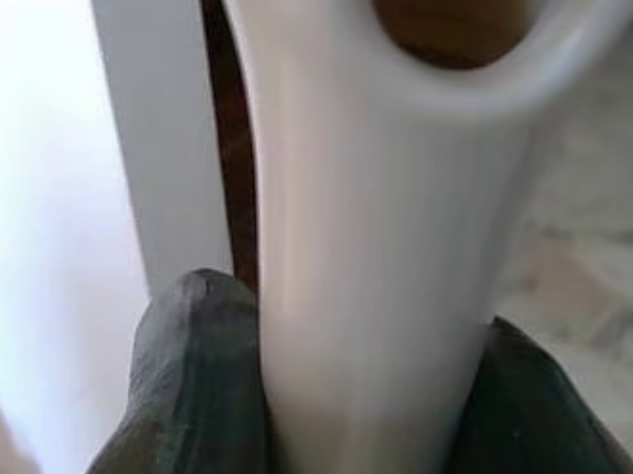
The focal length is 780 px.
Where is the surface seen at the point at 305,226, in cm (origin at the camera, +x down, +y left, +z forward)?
(-0.1, 0.1, 6.0)

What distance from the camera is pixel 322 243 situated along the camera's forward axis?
6.0cm

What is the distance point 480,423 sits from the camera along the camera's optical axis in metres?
0.072

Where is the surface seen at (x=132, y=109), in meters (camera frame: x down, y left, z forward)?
(-0.100, 0.145, 0.610)

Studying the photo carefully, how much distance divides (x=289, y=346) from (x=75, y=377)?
29.99 inches

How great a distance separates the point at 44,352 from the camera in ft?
2.542

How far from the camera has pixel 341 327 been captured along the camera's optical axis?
63 millimetres

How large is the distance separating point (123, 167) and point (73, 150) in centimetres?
4.5

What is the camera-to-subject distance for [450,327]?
0.066 metres

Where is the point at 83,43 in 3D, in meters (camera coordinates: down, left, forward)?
(-0.140, 0.169, 0.559)

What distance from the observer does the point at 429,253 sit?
6.0cm

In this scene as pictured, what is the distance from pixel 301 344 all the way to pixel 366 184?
0.65 inches

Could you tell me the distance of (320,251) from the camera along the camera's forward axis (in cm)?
6.0

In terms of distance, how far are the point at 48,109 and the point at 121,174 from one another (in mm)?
75

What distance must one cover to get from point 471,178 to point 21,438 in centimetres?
92.2

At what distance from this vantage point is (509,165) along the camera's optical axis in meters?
0.058

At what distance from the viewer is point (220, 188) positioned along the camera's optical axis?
0.768m
